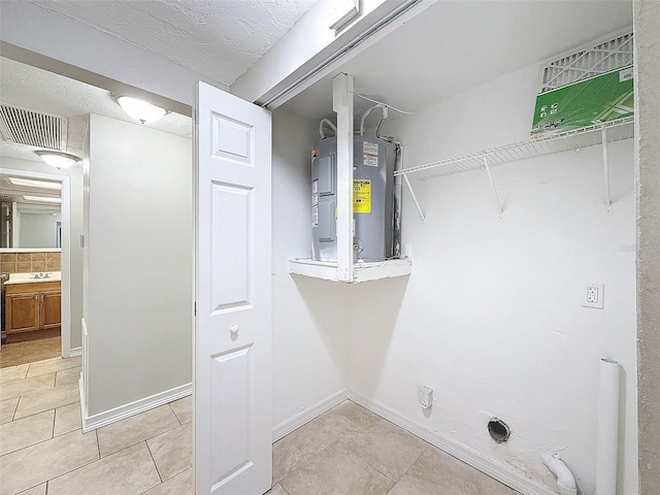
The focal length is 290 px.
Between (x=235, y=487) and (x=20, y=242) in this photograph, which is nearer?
(x=235, y=487)

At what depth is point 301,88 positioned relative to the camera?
4.39 ft

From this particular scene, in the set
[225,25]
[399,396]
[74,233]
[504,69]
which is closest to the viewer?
[225,25]

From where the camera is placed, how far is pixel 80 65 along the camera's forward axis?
116 centimetres

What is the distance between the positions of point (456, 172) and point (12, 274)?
5939 millimetres

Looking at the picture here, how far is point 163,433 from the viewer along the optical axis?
6.59ft

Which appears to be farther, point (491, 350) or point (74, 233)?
point (74, 233)

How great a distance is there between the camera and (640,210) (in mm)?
384

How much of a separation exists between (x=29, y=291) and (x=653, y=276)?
5.82 meters

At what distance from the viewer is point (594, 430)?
4.31 feet

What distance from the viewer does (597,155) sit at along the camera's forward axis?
1.29 metres

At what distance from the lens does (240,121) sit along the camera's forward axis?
1413 mm

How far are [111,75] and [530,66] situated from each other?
1.92 m

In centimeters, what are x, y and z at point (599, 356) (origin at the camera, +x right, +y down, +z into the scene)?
(119, 48, 130)

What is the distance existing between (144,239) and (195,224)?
1.34 m

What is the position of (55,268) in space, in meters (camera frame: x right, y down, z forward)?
(-4.35, 0.33, 4.65)

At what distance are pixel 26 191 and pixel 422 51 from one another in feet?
17.8

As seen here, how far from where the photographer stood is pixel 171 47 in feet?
4.34

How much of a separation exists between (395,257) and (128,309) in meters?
2.04

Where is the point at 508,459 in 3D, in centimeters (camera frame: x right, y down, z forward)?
(95, 112, 156)

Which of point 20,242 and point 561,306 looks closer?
point 561,306

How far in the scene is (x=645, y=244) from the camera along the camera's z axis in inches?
15.0

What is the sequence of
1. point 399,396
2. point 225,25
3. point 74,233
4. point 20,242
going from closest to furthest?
point 225,25
point 399,396
point 74,233
point 20,242
